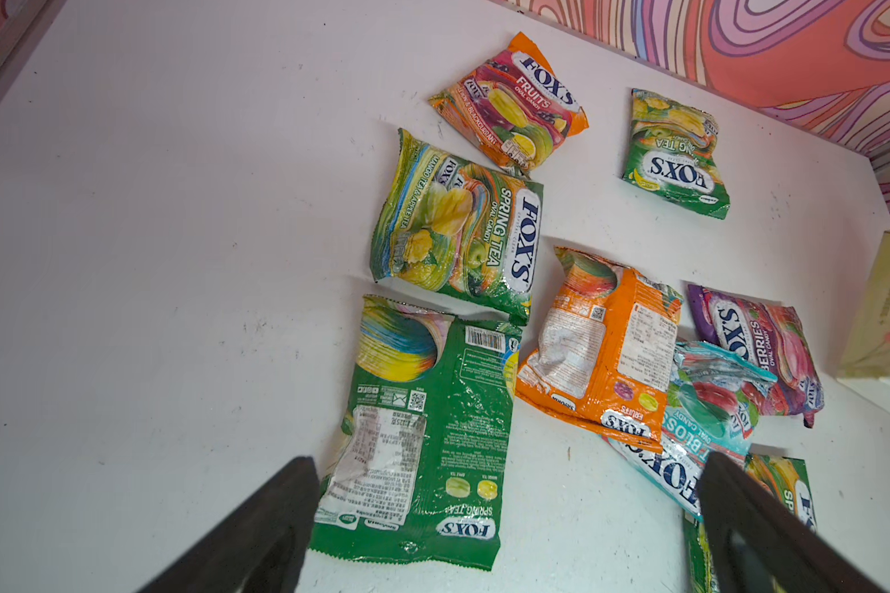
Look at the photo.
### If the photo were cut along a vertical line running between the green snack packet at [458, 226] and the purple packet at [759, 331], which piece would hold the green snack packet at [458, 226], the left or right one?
left

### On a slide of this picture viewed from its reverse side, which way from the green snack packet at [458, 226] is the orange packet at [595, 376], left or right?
left

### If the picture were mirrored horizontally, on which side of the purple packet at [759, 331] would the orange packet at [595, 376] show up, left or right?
right

